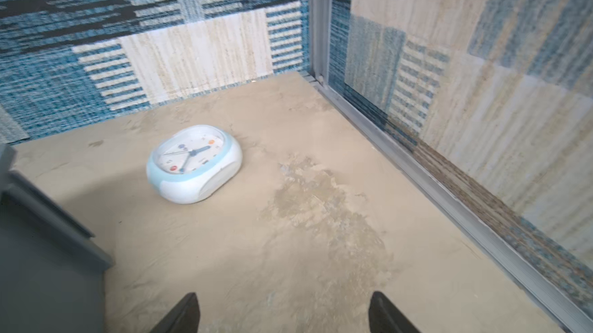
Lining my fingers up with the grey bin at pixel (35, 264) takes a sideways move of 6 inches to the left.
